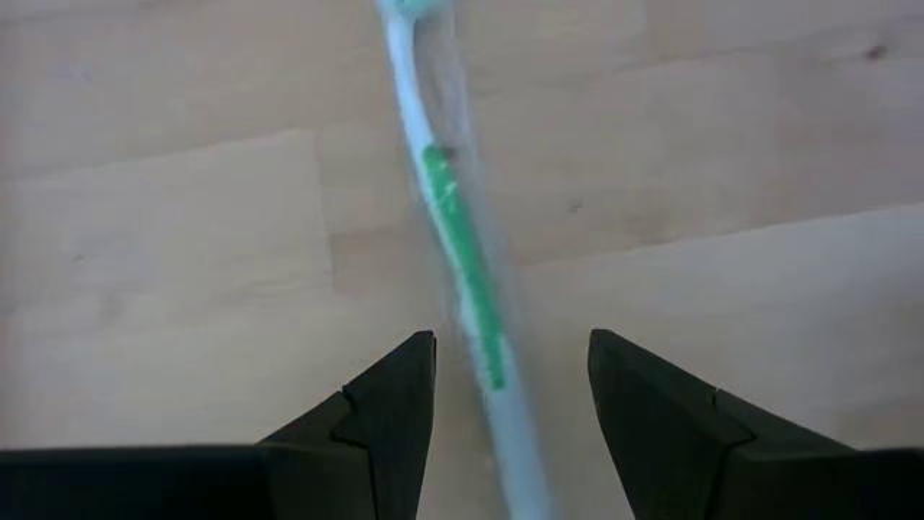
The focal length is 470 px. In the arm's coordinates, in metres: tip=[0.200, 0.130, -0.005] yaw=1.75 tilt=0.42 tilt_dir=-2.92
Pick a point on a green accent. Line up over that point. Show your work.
Green accent: pixel (461, 253)
Going straight down, the gripper lands at: (507, 343)
Gap right in the picture ≈ -0.011 m
Gap up in the picture ≈ 0.022 m
Picture right, in the arm's axes = (cos(yaw), sin(yaw)) = (cos(1.75), sin(1.75)) = (-0.178, 0.984)
Picture up, in the arm's axes = (-sin(yaw), cos(yaw)) = (-0.984, -0.178)
Move = gap right × picture right + gap up × picture up = -0.011 × (-0.178, 0.984) + 0.022 × (-0.984, -0.178) = (-0.020, -0.015) m
Target = tip + move = (0.200, 0.130) + (-0.020, -0.015) = (0.180, 0.115) m
Length of the move = √((-0.020)² + (-0.015)²) = 0.025 m
Lined up already (within 0.02 m)? 0.025 ≥ 0.02, so no
